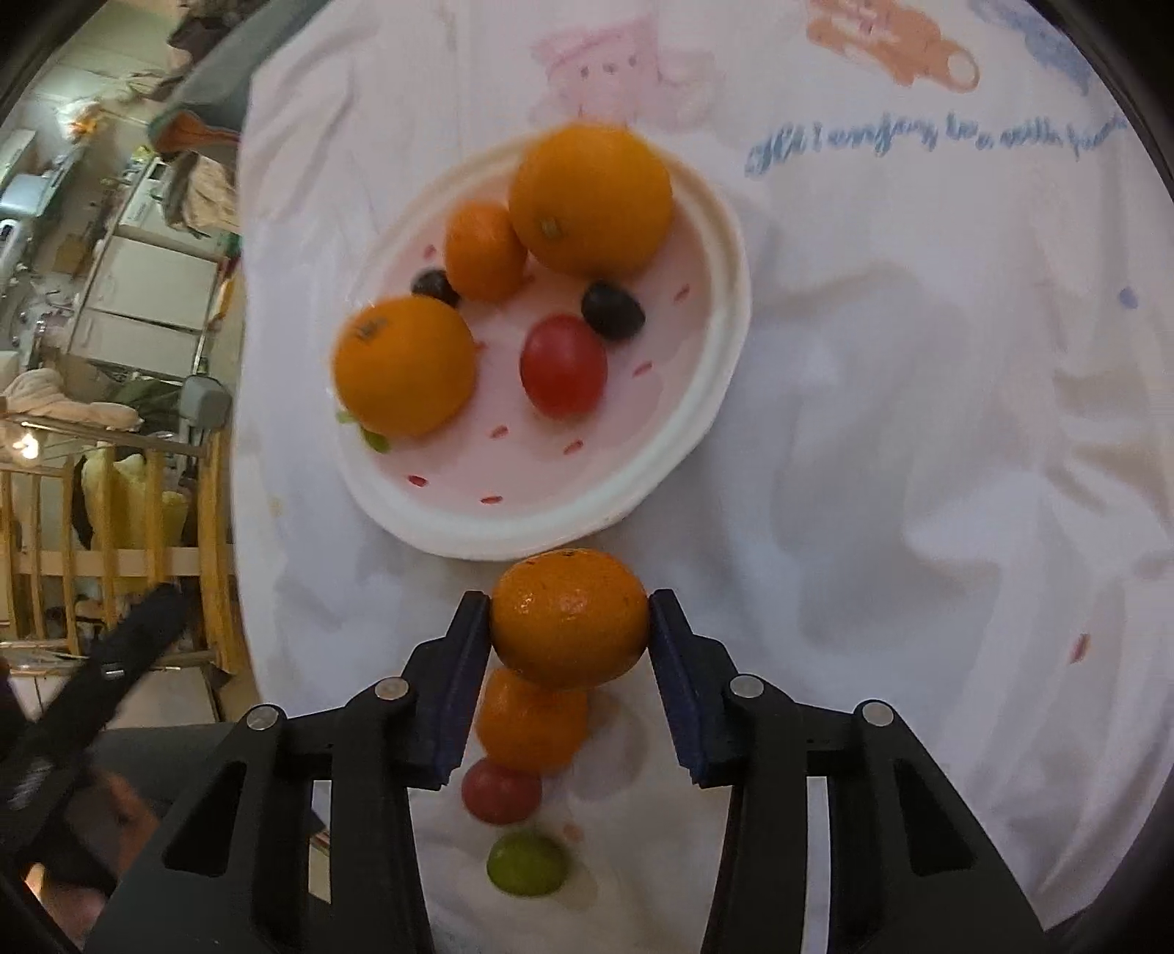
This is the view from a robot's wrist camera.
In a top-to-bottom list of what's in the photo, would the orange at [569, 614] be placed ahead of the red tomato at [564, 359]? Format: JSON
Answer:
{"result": "no"}
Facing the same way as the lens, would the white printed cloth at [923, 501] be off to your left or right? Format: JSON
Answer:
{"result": "right"}
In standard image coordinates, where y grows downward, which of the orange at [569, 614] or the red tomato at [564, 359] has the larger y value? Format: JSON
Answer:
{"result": "the orange"}
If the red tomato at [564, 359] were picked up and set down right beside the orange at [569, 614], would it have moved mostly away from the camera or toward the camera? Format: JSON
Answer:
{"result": "toward the camera"}
